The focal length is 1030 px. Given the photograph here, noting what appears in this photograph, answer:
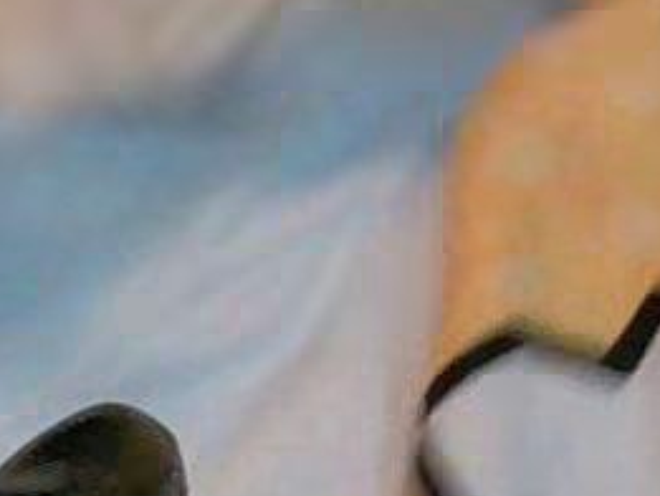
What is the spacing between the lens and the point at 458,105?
8.80 inches

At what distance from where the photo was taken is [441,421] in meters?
0.159

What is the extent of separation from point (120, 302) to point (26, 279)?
0.026 metres

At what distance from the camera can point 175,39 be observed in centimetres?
27.9

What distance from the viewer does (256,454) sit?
17.4 centimetres

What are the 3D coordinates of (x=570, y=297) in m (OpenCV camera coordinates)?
(0.040, 0.008, 0.166)

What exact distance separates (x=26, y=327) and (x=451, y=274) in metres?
0.089

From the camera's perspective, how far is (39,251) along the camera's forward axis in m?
0.229

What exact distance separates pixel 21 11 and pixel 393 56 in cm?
11.8

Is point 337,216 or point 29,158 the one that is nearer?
point 337,216

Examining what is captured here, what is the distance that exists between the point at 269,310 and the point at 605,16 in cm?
9.2

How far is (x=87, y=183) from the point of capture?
0.795 ft

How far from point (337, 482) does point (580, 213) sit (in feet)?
0.206

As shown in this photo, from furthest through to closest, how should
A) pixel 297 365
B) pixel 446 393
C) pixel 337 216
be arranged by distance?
pixel 337 216 → pixel 297 365 → pixel 446 393

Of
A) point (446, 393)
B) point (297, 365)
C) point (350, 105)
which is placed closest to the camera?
point (446, 393)

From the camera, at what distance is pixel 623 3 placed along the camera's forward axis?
21.4 centimetres

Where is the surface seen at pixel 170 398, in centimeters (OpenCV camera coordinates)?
(-2.9, 2.8, 18.8)

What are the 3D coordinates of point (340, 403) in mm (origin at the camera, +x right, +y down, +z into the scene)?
(2, 27, 175)

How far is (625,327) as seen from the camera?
158 millimetres

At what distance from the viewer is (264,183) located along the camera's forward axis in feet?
0.734

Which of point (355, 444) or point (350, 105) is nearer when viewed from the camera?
point (355, 444)

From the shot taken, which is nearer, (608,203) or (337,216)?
(608,203)

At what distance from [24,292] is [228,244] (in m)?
0.045
